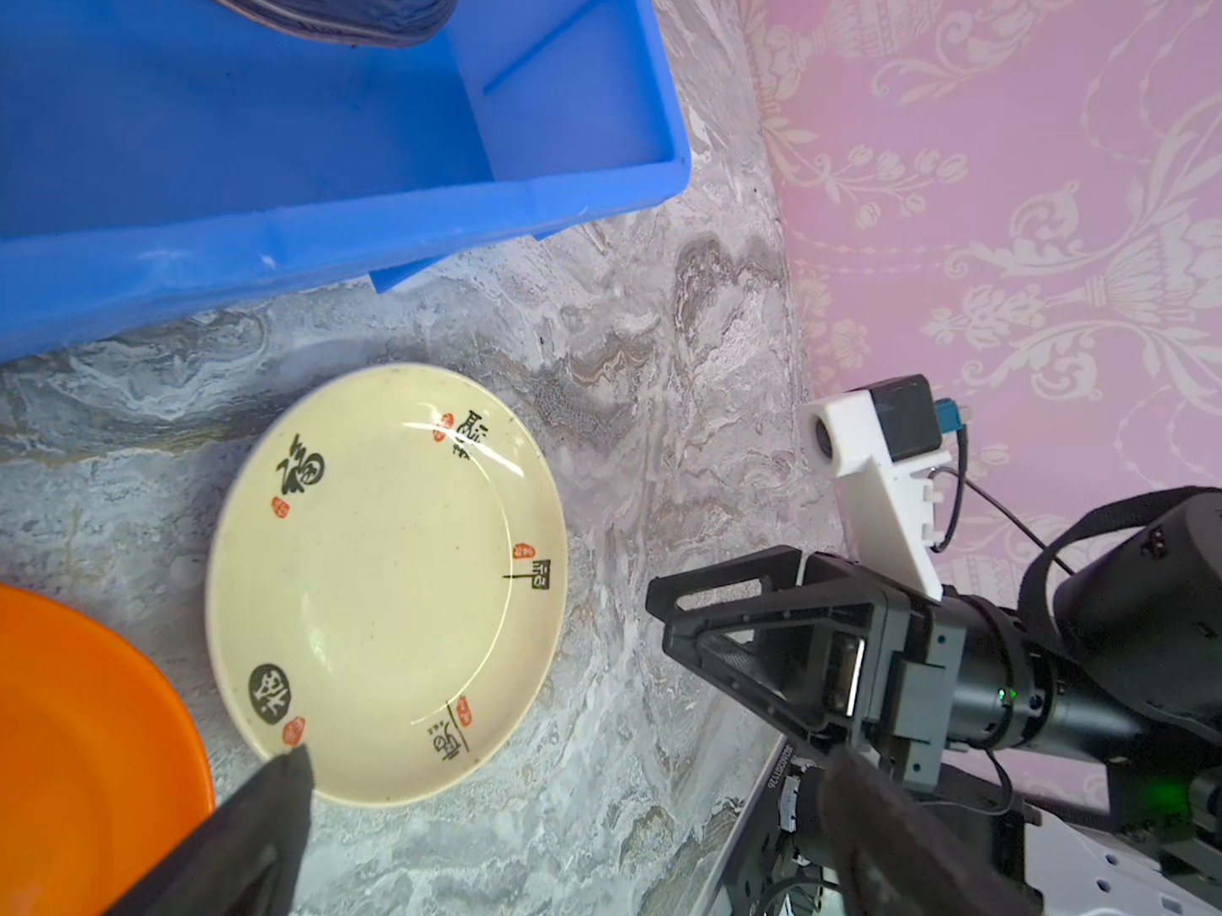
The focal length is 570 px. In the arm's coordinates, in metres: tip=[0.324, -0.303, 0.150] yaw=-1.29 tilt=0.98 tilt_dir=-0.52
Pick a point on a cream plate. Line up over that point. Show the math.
Cream plate: at (390, 541)
Going straight down, the gripper lands at: (264, 674)
Gap right in the picture ≈ 0.046 m
Gap up in the picture ≈ 0.039 m
Picture right, in the arm's axes = (cos(yaw), sin(yaw)) = (cos(-1.29), sin(-1.29)) = (0.277, -0.961)
Picture up, in the arm's axes = (-sin(yaw), cos(yaw)) = (0.961, 0.277)
Move = gap right * picture right + gap up * picture up = 0.046 * (0.277, -0.961) + 0.039 * (0.961, 0.277) = (0.050, -0.033) m
Target = tip + move = (0.324, -0.303) + (0.050, -0.033) = (0.374, -0.336) m
Length of the move = sqrt(0.050^2 + (-0.033)^2) = 0.060 m
Lined up before moving (within 0.02 m)? 0.060 >= 0.02, so no
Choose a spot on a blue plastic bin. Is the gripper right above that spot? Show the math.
Blue plastic bin: at (65, 159)
Going straight down, the gripper lands at: (264, 674)
Gap right in the picture ≈ -0.062 m
Gap up in the picture ≈ 0.136 m
Picture right, in the arm's axes = (cos(yaw), sin(yaw)) = (cos(-1.29), sin(-1.29)) = (0.277, -0.961)
Picture up, in the arm's axes = (-sin(yaw), cos(yaw)) = (0.961, 0.277)
Move = gap right * picture right + gap up * picture up = -0.062 * (0.277, -0.961) + 0.136 * (0.961, 0.277) = (0.114, 0.097) m
Target = tip + move = (0.324, -0.303) + (0.114, 0.097) = (0.438, -0.206) m
Length of the move = sqrt(0.114^2 + 0.097^2) = 0.150 m
Lined up (within 0.02 m)? 0.150 >= 0.02, so no
